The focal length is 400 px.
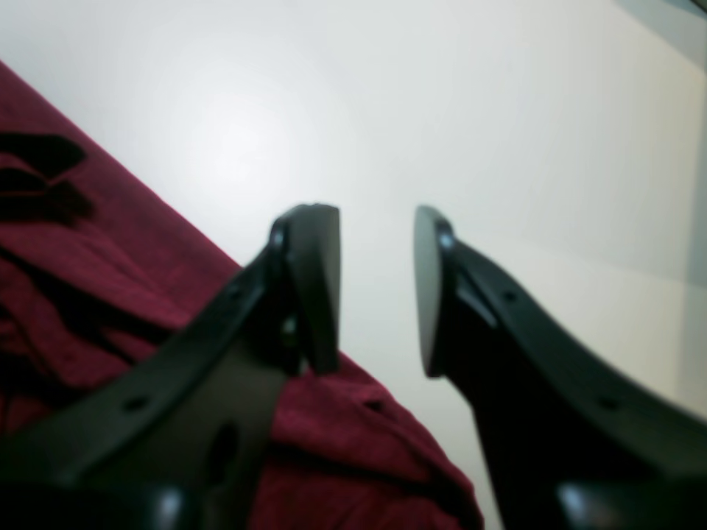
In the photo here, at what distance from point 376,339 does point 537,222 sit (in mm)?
146

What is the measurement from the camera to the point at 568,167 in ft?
0.98

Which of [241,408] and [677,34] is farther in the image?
[677,34]

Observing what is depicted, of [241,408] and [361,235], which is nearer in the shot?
[241,408]

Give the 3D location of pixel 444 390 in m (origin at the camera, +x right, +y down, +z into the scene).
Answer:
(0.050, 0.069, 0.218)

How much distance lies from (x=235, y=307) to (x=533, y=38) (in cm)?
36.7

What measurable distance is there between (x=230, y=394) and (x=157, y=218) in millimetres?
148

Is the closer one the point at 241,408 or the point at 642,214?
the point at 241,408

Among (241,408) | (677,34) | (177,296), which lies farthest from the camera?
(677,34)

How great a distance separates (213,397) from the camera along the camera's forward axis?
0.07 meters

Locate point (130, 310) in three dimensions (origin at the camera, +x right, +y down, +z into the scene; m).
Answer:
(-0.093, 0.019, 0.174)

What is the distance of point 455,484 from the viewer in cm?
19.5

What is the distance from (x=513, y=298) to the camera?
7.8 centimetres

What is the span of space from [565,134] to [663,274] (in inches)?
5.24

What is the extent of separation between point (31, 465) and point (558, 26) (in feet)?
1.45

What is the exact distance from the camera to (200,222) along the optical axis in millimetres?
205

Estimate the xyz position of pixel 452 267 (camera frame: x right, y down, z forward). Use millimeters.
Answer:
(22, 1, 87)

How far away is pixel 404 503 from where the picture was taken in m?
0.19

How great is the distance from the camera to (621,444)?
0.05 metres

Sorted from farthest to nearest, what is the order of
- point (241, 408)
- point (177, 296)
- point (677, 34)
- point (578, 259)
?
point (677, 34) > point (578, 259) > point (177, 296) > point (241, 408)

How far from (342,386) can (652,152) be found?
0.34m

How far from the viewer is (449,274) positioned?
0.283 feet

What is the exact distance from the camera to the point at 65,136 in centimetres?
18.7
